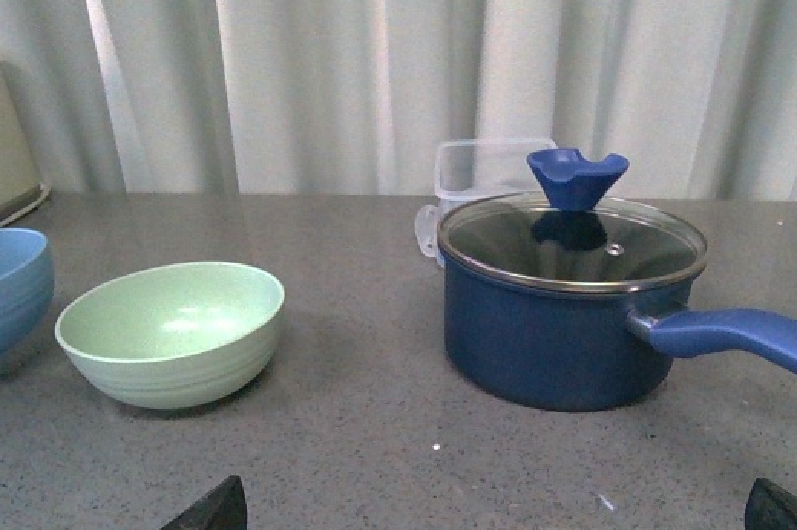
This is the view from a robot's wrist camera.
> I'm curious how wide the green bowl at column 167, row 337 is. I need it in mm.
approximately 126 millimetres
